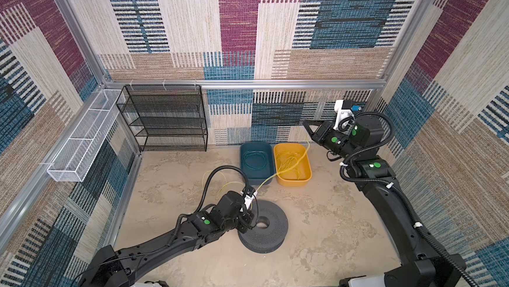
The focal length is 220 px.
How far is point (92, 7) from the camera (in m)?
0.757
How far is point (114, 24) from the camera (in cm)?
79.7
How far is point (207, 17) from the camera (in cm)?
78.3
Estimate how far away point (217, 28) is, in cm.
81.3
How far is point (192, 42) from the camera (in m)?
0.851
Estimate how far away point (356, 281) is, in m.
0.627
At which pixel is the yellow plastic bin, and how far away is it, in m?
(292, 162), 1.131 m
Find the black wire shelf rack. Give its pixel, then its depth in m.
(159, 117), 1.122 m
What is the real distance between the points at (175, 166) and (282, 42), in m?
0.749
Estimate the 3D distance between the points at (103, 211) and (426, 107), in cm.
129.7
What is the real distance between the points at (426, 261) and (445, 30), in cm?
74.8
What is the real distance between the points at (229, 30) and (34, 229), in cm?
89.2
